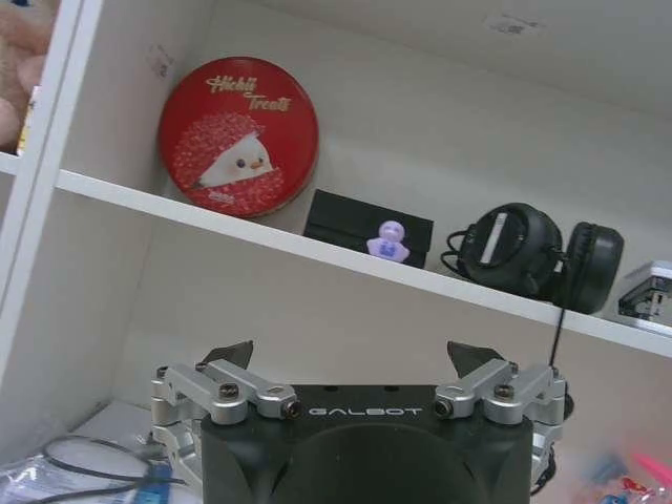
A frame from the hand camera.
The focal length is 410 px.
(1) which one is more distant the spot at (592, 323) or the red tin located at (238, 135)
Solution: the red tin located at (238, 135)
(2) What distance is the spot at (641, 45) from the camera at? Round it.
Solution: Its depth is about 48 centimetres.
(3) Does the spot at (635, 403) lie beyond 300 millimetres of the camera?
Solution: Yep.
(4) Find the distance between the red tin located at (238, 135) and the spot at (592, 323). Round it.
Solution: I get 47 centimetres.
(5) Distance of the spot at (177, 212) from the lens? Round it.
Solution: It's roughly 39 centimetres from the lens.
